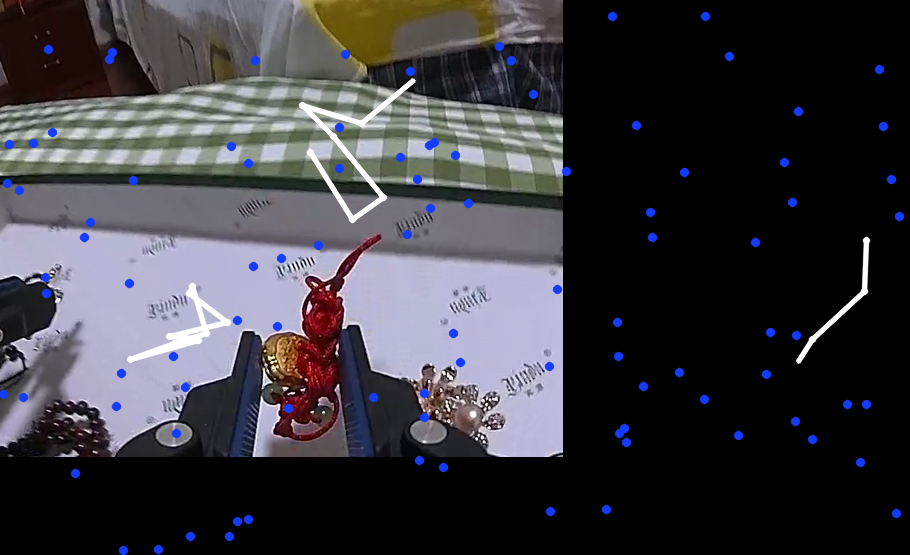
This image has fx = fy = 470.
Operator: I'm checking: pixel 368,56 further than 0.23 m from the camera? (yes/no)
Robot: yes
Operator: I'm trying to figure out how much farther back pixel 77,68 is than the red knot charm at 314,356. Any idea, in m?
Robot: 1.73 m more distance.
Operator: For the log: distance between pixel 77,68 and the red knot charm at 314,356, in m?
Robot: ~2.10 m
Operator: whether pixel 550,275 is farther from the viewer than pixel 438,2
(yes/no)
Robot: no
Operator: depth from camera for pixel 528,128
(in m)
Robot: Close to 0.31 m.
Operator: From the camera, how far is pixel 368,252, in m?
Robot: It's about 0.21 m away.
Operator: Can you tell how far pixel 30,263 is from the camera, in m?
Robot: It's 0.23 m away.
